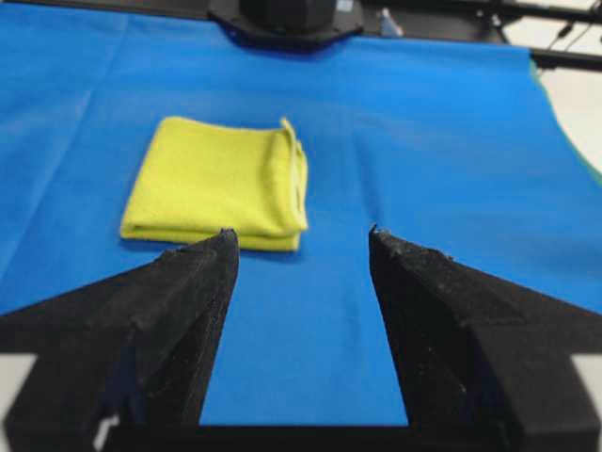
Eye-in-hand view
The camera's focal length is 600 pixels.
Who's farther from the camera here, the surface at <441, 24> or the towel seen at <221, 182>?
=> the surface at <441, 24>
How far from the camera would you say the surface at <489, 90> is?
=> around 28.2 in
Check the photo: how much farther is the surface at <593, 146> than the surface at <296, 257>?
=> around 8.7 in
